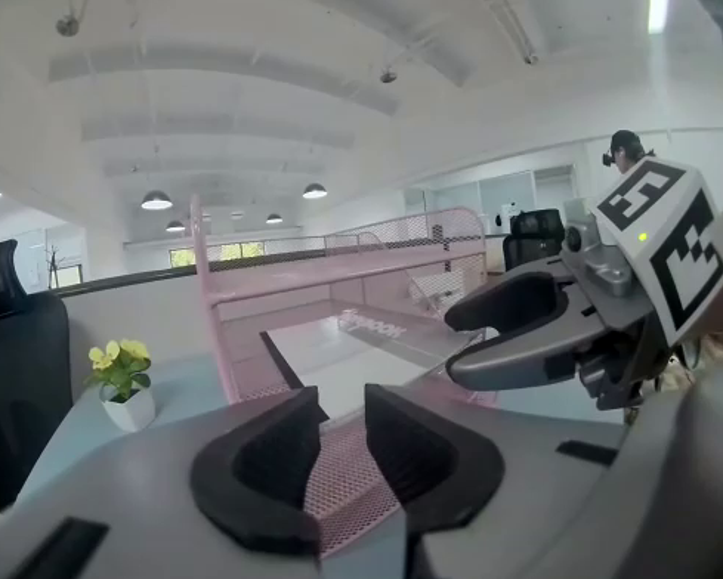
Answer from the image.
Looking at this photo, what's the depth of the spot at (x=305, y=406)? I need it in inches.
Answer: 3.5
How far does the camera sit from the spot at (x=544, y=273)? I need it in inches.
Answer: 6.1
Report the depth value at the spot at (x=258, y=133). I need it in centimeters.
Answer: 306.9
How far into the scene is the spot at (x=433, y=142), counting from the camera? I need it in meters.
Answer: 3.250
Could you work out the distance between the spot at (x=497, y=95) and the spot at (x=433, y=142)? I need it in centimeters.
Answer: 126.0
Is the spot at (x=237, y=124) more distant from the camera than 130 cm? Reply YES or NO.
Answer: YES
